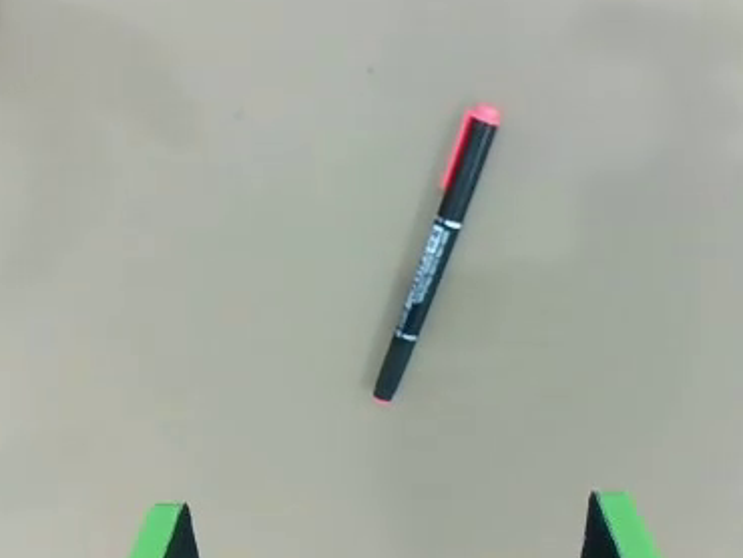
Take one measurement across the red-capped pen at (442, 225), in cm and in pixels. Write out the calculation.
Physical size ≈ 13.3 cm
Edges: (379, 400), (487, 106)
Size in pixels = √((487 − 379)² + (400 − 106)²) = 313 px
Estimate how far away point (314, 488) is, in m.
0.348
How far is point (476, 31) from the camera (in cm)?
27.3
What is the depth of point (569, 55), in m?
0.272
